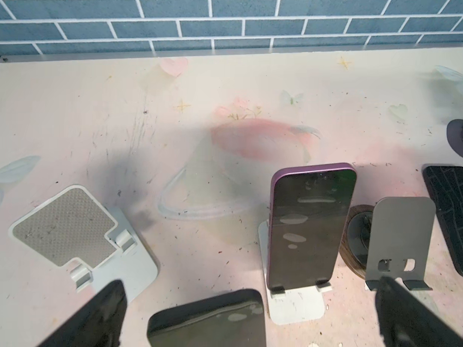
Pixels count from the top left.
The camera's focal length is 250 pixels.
[request] In the wrist view, how should the gripper be shifted to sit in line with the dark phone seen at [208, 320] (inches)? Answer in a sentence.
[reply] Lining the jaws up with the dark phone seen at [208, 320] requires a translation of 1.0 inches to the left and 2.8 inches down.
[request] Forward gap along the approach axis between gripper tips and the purple phone seen at [310, 228] (inches)? Answer in a sentence.
[reply] Ignoring sideways offset, the purple phone seen at [310, 228] is ahead of the fingertips along the tool axis by 4.1 inches.
[request] Tell me whether the purple phone seen at [310, 228] is left or right of the end effector. Answer in a sentence.
[reply] Compared with the jaws, the purple phone seen at [310, 228] is off to the right.
